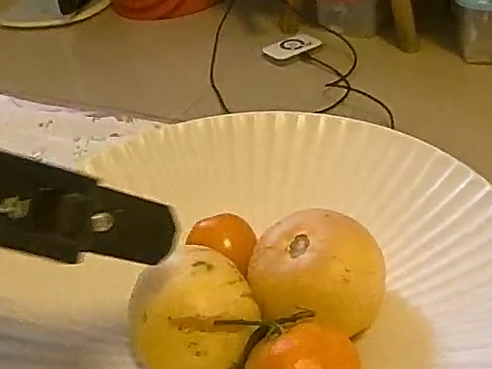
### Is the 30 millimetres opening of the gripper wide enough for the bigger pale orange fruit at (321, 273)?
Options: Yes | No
No

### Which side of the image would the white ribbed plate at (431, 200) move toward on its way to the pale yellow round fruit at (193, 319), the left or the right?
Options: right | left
left

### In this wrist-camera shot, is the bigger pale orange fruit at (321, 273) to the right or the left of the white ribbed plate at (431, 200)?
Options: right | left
left

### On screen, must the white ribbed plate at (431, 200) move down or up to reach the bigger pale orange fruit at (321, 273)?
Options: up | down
down

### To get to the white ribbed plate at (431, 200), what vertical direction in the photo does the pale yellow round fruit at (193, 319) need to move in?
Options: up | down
up

